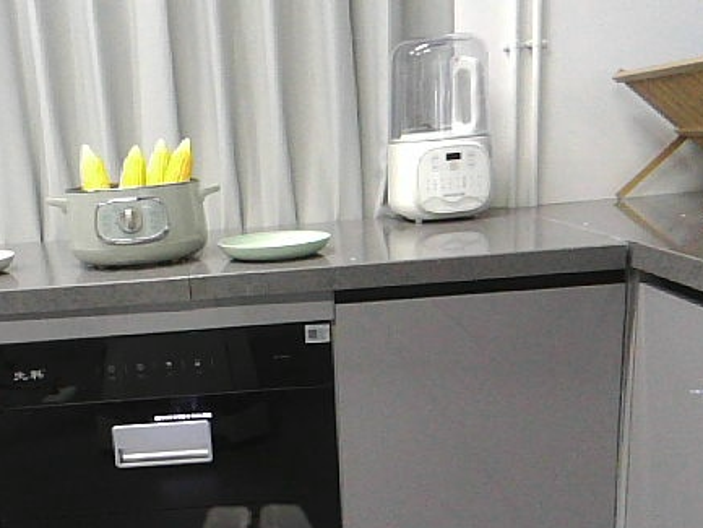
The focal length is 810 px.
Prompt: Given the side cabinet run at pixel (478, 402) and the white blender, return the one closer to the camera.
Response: The side cabinet run, I think.

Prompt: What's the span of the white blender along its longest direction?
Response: Looks like 0.36 m.

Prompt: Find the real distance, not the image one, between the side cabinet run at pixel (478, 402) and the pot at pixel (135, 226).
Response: It's about 0.63 m.

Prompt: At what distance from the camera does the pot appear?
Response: Its depth is about 1.32 m.

